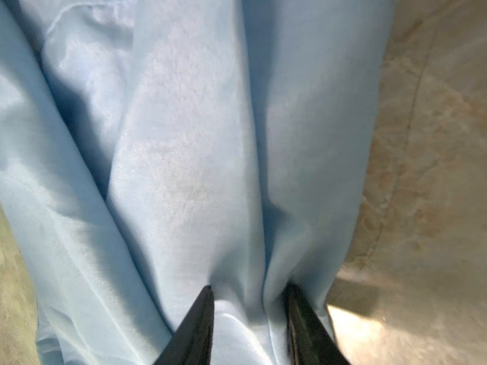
The light blue shirt seen at (189,164) is the target. How far do I shift sideways and vertically to align? Measure in centimeters.
2.4 centimeters left, 5.3 centimeters up.
Still short of the light blue shirt seen at (189,164) after the jaws advance 4 centimeters straight ahead? (Y/N)
N.
